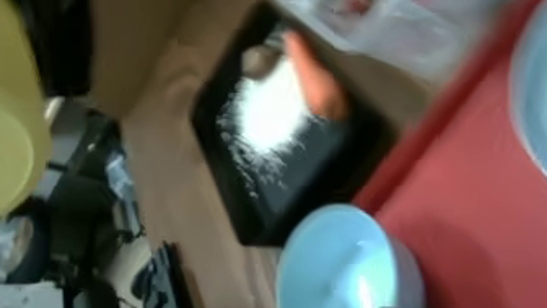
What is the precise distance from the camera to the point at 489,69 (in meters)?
0.416

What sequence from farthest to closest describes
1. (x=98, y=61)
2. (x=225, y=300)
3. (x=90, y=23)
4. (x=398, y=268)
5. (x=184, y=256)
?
(x=98, y=61)
(x=184, y=256)
(x=225, y=300)
(x=398, y=268)
(x=90, y=23)

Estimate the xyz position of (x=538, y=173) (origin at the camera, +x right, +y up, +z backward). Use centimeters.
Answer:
(16.3, -1.2, -36.9)

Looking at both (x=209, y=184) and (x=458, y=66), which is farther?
(x=209, y=184)

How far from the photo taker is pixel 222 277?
596 mm

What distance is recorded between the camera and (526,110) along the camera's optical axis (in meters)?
0.369

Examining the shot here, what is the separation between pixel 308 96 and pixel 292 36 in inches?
4.09

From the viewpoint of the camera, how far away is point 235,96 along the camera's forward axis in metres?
0.684

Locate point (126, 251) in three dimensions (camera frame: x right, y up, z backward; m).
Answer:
(-0.690, -0.459, -2.410)

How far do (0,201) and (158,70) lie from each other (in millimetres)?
801

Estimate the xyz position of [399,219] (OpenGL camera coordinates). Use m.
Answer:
(0.095, -0.050, -0.438)

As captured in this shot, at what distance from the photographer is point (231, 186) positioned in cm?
61.7

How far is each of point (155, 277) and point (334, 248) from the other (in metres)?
0.299

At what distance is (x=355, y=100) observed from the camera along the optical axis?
0.505m

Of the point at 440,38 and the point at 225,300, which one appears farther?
the point at 225,300

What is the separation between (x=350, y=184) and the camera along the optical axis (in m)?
0.490

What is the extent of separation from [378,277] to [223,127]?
31.6 cm

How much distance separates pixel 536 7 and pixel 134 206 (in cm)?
215.4

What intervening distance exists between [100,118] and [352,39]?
1.996 meters

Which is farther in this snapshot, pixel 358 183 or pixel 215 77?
pixel 215 77

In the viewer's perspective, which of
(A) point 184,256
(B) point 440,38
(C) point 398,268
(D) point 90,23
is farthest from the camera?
(A) point 184,256

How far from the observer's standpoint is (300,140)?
557 mm

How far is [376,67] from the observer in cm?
50.9
